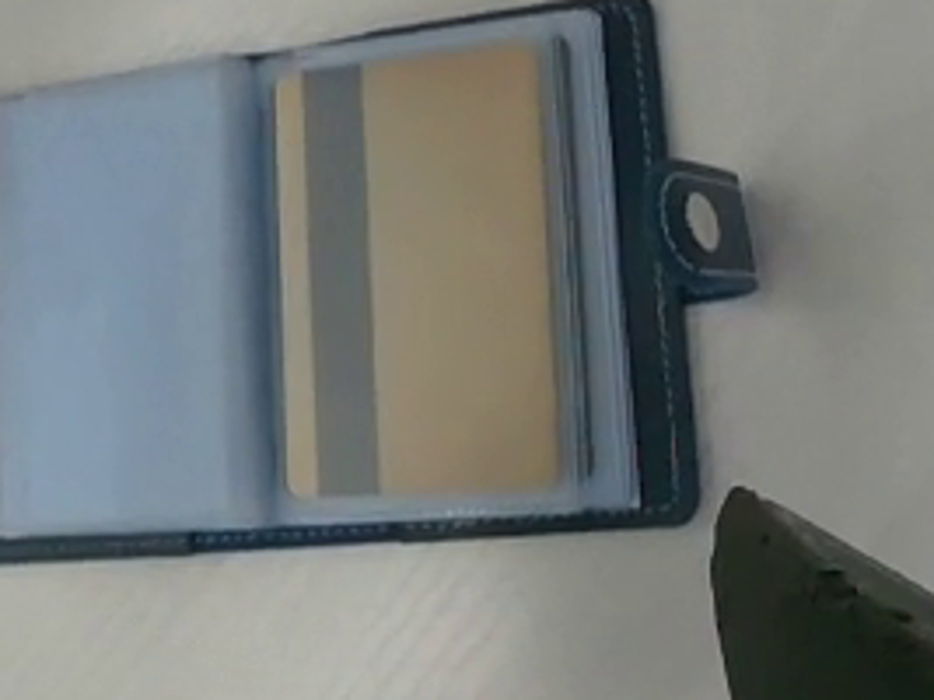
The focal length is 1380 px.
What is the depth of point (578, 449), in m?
0.256
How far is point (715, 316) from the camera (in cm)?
25.7
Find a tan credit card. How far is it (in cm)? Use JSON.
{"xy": [414, 159], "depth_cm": 27.0}
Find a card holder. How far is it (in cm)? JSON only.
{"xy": [358, 288], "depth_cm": 27.1}
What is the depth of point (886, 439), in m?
0.245
